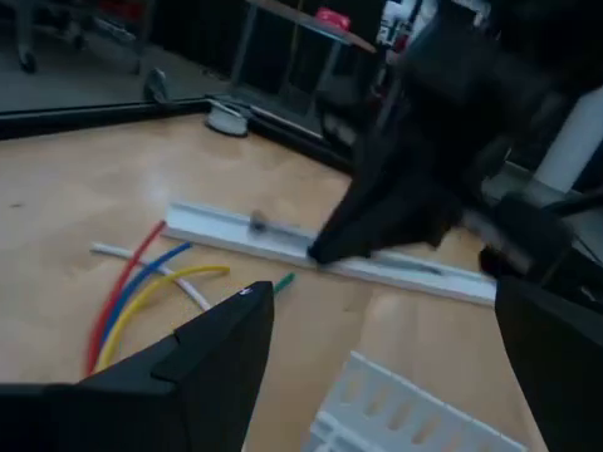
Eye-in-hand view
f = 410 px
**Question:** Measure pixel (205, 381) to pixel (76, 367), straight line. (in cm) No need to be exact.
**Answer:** approx. 16 centimeters

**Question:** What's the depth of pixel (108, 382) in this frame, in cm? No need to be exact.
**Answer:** approx. 6 centimeters

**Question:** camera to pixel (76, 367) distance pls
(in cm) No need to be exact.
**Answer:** approx. 20 centimeters

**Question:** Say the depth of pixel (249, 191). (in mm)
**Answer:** approx. 450 millimeters

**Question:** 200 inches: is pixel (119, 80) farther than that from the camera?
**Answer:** no

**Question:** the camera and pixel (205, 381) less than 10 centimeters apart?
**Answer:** yes

